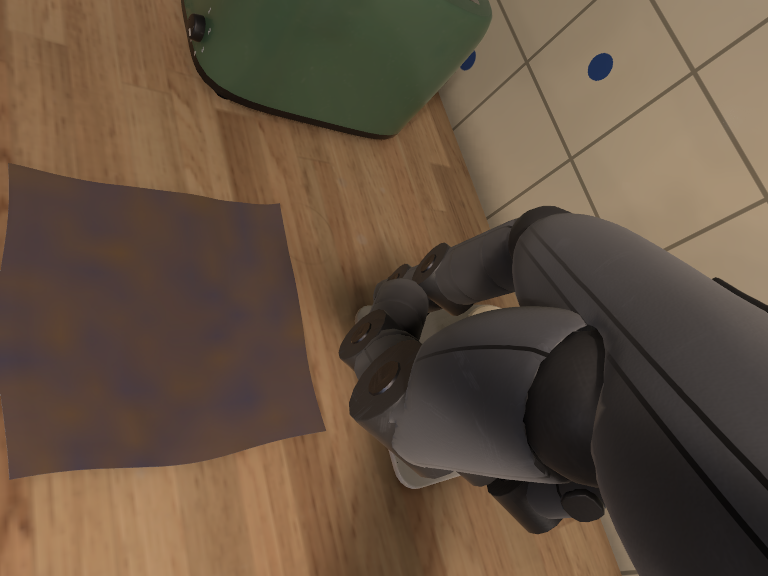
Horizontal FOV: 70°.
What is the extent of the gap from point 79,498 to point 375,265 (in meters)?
0.338

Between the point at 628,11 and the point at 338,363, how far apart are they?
1.634 feet

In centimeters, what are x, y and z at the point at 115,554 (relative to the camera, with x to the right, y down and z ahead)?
(-16.2, 16.0, 33.2)

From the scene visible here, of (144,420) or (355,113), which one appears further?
(355,113)

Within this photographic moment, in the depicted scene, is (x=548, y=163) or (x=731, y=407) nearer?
(x=731, y=407)

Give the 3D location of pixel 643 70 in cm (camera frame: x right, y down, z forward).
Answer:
(28.0, -23.4, 59.4)

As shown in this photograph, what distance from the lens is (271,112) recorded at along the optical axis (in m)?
0.570

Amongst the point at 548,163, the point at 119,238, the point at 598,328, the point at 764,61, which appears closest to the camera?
the point at 598,328

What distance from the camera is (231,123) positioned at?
0.543 meters

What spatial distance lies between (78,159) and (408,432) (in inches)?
16.55

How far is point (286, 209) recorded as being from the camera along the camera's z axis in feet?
1.764

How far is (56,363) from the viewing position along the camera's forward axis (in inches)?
14.04

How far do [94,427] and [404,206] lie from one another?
41.1 cm

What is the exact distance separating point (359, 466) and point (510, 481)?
340 millimetres

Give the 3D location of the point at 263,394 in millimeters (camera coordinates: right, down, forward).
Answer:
(-95, 84, 436)

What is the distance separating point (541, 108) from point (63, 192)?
54.0cm

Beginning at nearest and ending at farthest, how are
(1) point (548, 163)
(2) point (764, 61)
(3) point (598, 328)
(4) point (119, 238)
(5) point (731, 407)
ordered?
1. (5) point (731, 407)
2. (3) point (598, 328)
3. (4) point (119, 238)
4. (2) point (764, 61)
5. (1) point (548, 163)

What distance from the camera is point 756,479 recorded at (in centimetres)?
5.5

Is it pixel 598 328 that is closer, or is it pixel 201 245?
pixel 598 328

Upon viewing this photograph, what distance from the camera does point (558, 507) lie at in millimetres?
132

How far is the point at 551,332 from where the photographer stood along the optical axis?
0.287 ft

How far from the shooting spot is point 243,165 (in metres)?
0.529

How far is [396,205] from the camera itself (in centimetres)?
64.6
